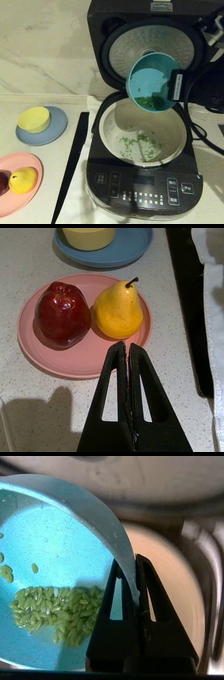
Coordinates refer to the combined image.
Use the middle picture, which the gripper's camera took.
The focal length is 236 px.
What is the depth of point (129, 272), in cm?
43.7
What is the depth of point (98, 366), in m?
0.32
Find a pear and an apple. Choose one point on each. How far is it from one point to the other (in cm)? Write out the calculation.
Pear: at (118, 311), depth ≈ 29.6 cm
Apple: at (62, 315), depth ≈ 27.9 cm
Difference in the image plane ≈ 6.8 cm
Depth difference = 29.6 − 27.9 = 1.7 cm
Total distance = √(difference in the image plane² + depth difference²) = √(6.8² + 1.7²) = 7.0 cm
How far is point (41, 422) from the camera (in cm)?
28.5
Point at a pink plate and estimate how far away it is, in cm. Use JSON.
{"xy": [57, 361], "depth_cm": 32.3}
